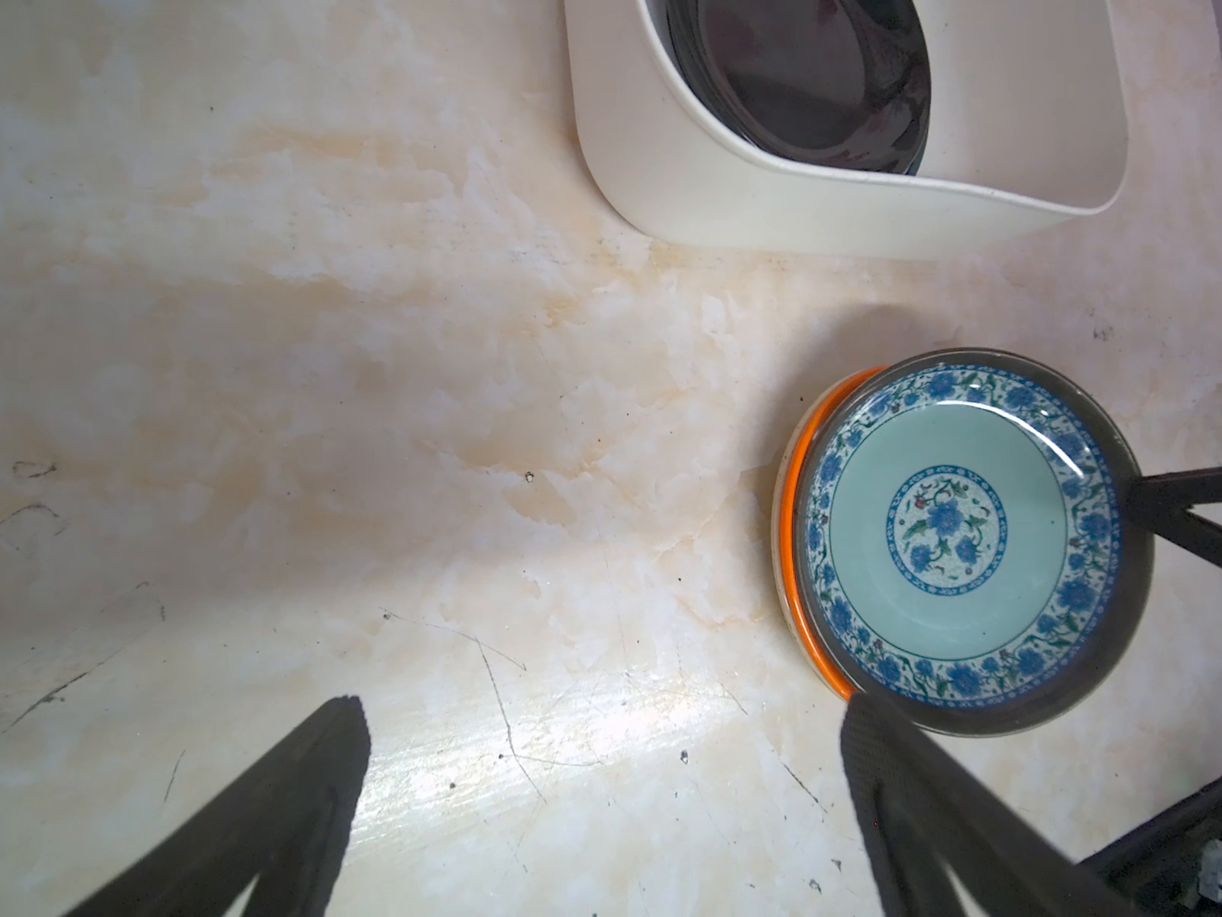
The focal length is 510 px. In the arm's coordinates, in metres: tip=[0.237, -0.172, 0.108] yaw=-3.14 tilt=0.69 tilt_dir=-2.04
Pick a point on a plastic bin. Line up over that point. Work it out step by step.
Plastic bin: at (692, 182)
Where the gripper would land: (496, 628)
Offset right in the picture ≈ 0.053 m
Offset up in the picture ≈ 0.142 m
Picture right, in the arm's axes = (cos(yaw), sin(yaw)) = (cos(-3.14), sin(-3.14)) = (-1.000, -0.002)
Picture up, in the arm's axes = (-sin(yaw), cos(yaw)) = (0.002, -1.000)
Move = offset right × picture right + offset up × picture up = 0.053 × (-1.000, -0.002) + 0.142 × (0.002, -1.000) = (-0.053, -0.142) m
New position = tip + move = (0.237, -0.172) + (-0.053, -0.142) = (0.184, -0.314) m
Length of the move = √((-0.053)² + (-0.142)²) = 0.152 m
Already lined up (within 0.02 m)? 0.152 ≥ 0.02, so no
